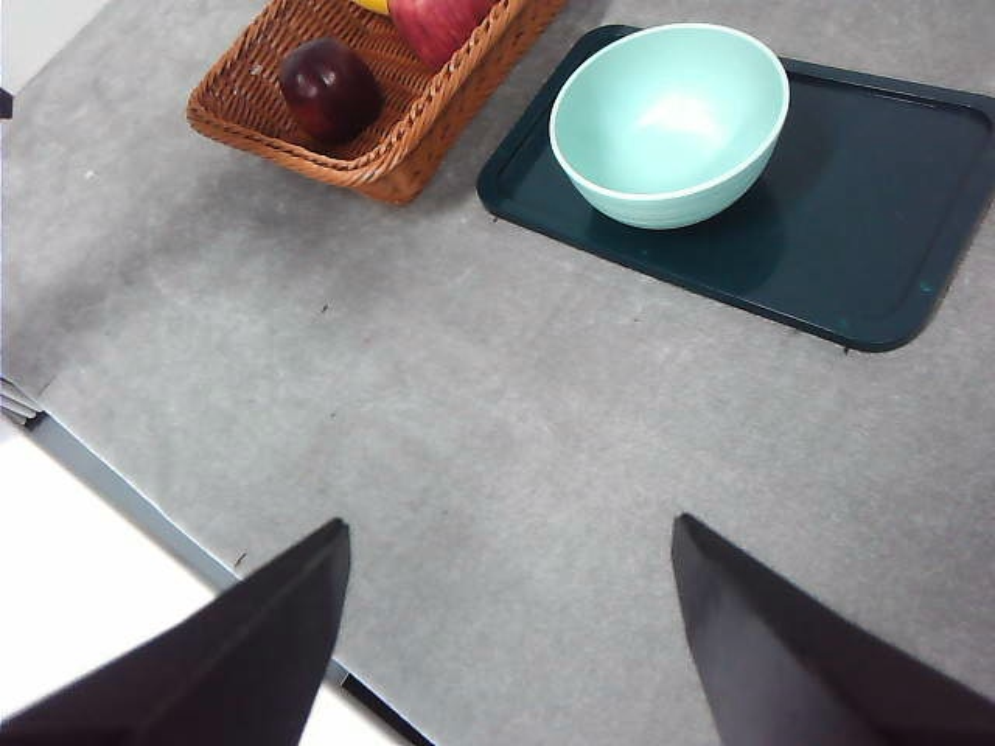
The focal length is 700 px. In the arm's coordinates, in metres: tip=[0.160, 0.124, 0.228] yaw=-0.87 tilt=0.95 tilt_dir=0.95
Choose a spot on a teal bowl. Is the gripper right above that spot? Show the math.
Teal bowl: pixel (664, 125)
Where the gripper would land: (671, 689)
Error right in the picture ≈ 0.032 m
Error up in the picture ≈ 0.303 m
Picture right, in the arm's axes = (cos(yaw), sin(yaw)) = (cos(-0.87), sin(-0.87)) = (0.645, -0.764)
Picture up, in the arm's axes = (-sin(yaw), cos(yaw)) = (0.764, 0.645)
Move = error right × picture right + error up × picture up = 0.032 × (0.645, -0.764) + 0.303 × (0.764, 0.645) = (0.252, 0.171) m
New position = tip + move = (0.160, 0.124) + (0.252, 0.171) = (0.412, 0.295) m
Distance to move = √(0.252² + 0.171²) = 0.305 m
Lined up (within 0.02 m)? 0.305 ≥ 0.02, so no
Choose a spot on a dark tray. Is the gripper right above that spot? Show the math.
Dark tray: pixel (844, 244)
Where the gripper would land: (671, 689)
Error right in the picture ≈ 0.110 m
Error up in the picture ≈ 0.204 m
Picture right, in the arm's axes = (cos(yaw), sin(yaw)) = (cos(-0.87), sin(-0.87)) = (0.645, -0.764)
Picture up, in the arm's axes = (-sin(yaw), cos(yaw)) = (0.764, 0.645)
Move = error right × picture right + error up × picture up = 0.110 × (0.645, -0.764) + 0.204 × (0.764, 0.645) = (0.227, 0.048) m
New position = tip + move = (0.160, 0.124) + (0.227, 0.048) = (0.387, 0.172) m
Distance to move = √(0.227² + 0.048²) = 0.232 m
Lined up (within 0.02 m)? 0.232 ≥ 0.02, so no
